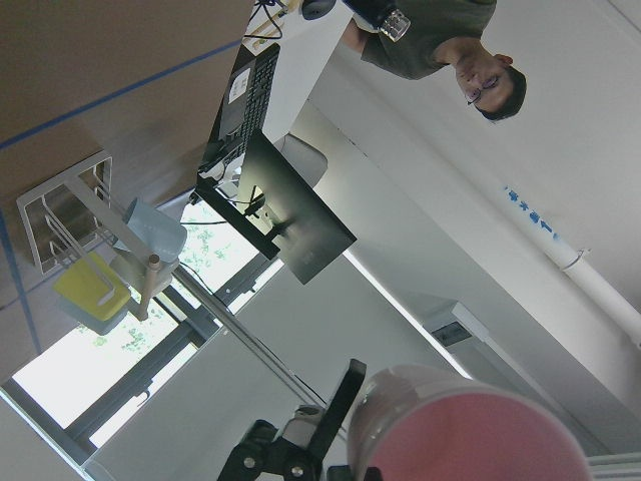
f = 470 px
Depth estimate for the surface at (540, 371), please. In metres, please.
2.534
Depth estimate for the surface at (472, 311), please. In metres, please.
2.565
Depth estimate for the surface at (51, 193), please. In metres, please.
0.616
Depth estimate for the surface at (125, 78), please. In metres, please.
0.559
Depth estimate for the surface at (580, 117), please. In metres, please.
2.318
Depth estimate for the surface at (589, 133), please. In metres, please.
2.338
